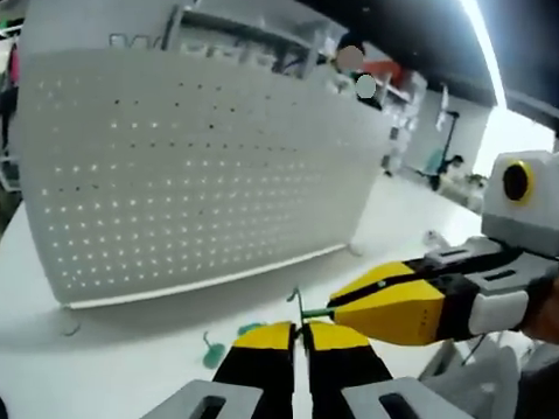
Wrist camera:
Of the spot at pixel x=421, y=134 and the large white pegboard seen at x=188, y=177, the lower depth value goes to the large white pegboard seen at x=188, y=177.
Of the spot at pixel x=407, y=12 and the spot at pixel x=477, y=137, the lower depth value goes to the spot at pixel x=407, y=12.
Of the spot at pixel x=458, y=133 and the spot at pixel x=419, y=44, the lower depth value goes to the spot at pixel x=419, y=44.
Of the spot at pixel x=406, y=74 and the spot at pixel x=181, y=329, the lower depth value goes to the spot at pixel x=181, y=329.
